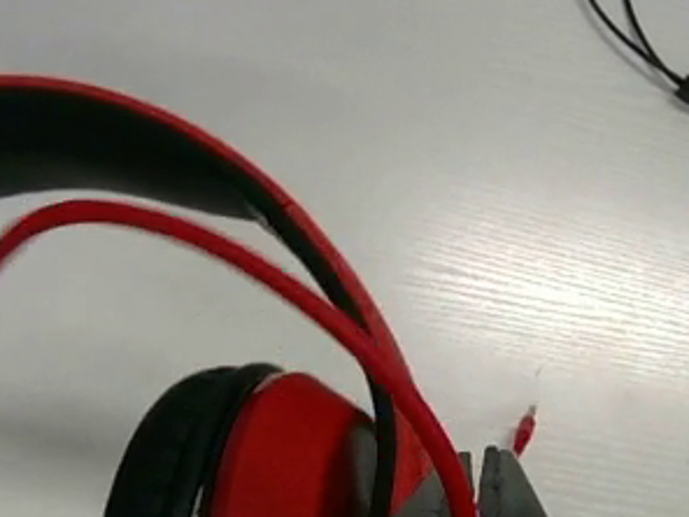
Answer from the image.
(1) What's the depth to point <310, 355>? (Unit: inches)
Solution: 16.9
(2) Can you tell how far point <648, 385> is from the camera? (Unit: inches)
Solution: 16.5
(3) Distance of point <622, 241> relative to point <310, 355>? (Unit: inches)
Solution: 6.3
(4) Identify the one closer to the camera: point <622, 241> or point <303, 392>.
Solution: point <303, 392>
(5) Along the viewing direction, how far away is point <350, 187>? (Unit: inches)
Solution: 17.7
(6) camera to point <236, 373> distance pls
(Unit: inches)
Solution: 7.6
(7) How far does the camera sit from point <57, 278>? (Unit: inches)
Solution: 17.4
